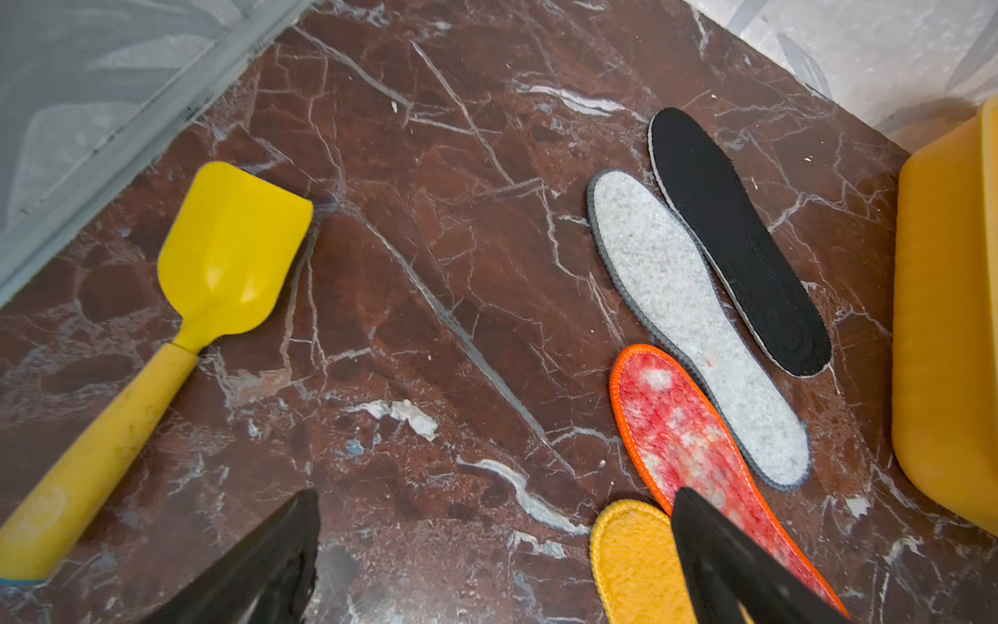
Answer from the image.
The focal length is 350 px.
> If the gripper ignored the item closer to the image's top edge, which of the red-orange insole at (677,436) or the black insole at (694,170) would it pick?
the red-orange insole
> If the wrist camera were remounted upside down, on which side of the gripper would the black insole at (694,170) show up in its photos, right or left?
left
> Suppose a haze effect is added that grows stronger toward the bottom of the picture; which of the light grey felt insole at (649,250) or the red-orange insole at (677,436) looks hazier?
the red-orange insole
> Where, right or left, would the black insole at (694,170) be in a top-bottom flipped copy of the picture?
right
